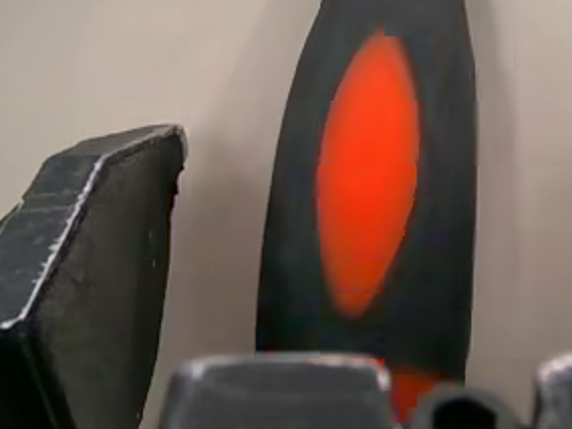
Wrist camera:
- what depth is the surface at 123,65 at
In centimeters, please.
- approx. 12.1 cm
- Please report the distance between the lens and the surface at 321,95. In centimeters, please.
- approx. 9.5 cm
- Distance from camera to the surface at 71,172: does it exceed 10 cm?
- no
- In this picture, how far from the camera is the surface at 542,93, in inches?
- approx. 4.3 in
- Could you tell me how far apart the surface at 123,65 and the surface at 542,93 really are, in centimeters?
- approx. 6.2 cm
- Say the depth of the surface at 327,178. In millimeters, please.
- approx. 90 mm
